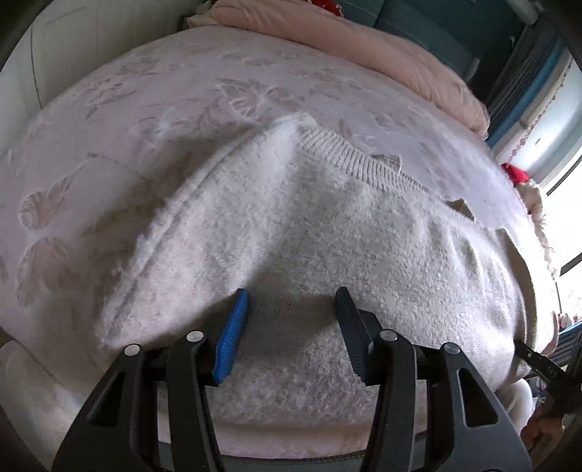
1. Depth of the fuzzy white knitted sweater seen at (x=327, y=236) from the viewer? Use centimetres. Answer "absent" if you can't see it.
around 14.7 cm
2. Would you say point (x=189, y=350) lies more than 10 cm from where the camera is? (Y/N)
N
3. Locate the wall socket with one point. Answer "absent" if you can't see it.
absent
